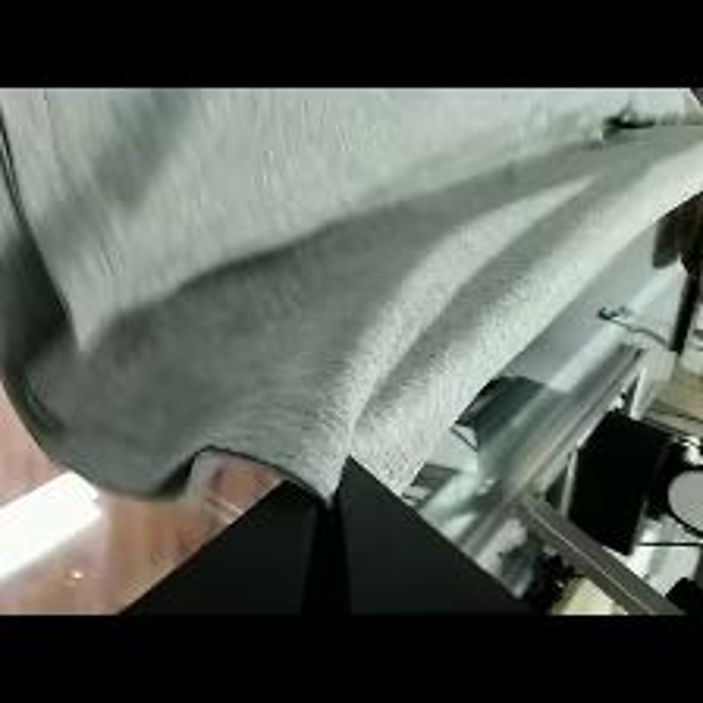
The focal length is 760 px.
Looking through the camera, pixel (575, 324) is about 68.2 cm away.
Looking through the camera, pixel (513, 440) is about 63.6 cm away.
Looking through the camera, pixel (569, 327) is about 67.3 cm away.
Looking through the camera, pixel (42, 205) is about 21.1 cm away.
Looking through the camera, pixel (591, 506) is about 78.7 cm away.
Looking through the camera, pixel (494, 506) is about 65.7 cm away.
